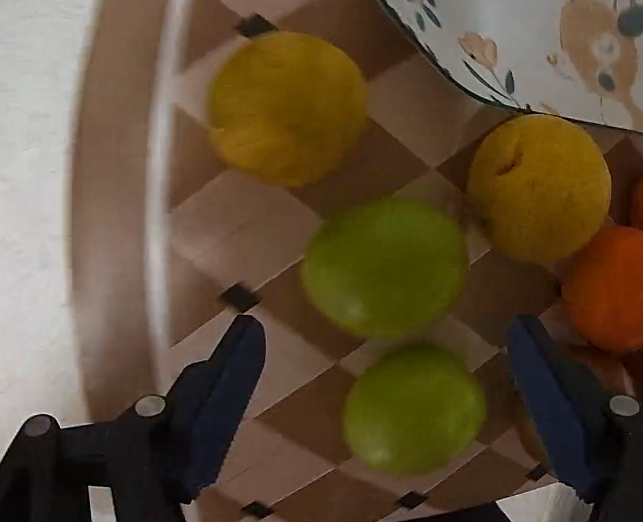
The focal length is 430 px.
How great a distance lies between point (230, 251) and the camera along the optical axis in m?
0.182

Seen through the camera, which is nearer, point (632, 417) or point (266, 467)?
point (632, 417)

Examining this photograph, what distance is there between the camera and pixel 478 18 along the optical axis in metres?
0.168

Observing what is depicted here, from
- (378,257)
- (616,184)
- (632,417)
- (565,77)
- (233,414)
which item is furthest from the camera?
(616,184)

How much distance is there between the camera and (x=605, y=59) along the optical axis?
0.580 ft

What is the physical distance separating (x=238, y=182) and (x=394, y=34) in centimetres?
9.9

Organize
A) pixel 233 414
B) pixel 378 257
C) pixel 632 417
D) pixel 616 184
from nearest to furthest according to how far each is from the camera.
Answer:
pixel 632 417 → pixel 233 414 → pixel 378 257 → pixel 616 184

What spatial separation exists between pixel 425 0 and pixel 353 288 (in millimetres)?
133

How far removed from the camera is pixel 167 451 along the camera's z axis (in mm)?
70

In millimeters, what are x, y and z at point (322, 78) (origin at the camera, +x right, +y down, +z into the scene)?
(-1, -57, 124)

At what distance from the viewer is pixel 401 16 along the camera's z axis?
0.146m

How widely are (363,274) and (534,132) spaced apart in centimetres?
8.3

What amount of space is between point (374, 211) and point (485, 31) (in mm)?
110

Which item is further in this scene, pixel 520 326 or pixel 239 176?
pixel 239 176

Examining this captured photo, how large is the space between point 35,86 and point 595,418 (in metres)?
0.245

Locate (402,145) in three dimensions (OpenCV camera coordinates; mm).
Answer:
(36, -52, 182)

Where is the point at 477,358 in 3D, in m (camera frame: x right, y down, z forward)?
(0.077, 0.051, 0.201)

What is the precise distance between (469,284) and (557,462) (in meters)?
0.131

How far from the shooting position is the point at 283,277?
0.610ft

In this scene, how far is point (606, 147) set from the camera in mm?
193

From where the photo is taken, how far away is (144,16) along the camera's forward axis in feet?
0.531

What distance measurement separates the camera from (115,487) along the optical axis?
57 millimetres

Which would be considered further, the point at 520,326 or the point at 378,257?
the point at 378,257
